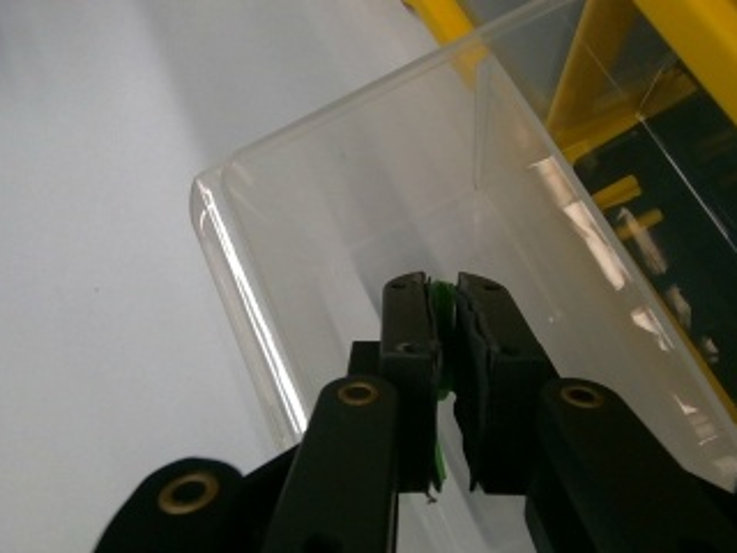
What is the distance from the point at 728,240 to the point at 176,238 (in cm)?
22.7

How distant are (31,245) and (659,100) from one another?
0.283 metres

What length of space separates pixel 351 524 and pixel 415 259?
16.5cm

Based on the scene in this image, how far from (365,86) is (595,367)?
0.521 ft

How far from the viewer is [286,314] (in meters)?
0.213

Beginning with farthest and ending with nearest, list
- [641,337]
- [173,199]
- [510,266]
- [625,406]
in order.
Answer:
[173,199] → [510,266] → [641,337] → [625,406]

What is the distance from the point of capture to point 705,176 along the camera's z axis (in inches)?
7.20

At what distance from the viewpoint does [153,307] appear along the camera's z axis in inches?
8.84

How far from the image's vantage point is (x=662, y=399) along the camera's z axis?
0.580ft

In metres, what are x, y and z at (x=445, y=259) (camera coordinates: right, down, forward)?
(0.032, -0.007, 0.208)

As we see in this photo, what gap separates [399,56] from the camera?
0.237 metres

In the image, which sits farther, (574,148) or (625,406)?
(574,148)

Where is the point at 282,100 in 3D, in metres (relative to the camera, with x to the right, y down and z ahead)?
(-0.041, -0.084, 0.241)

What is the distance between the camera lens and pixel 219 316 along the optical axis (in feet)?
0.714

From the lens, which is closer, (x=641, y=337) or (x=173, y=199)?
(x=641, y=337)

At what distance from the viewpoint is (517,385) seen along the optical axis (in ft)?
0.242

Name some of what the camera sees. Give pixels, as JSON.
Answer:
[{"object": "clear plastic drawer", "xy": [249, 266]}]

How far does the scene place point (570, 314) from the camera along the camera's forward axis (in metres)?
0.192
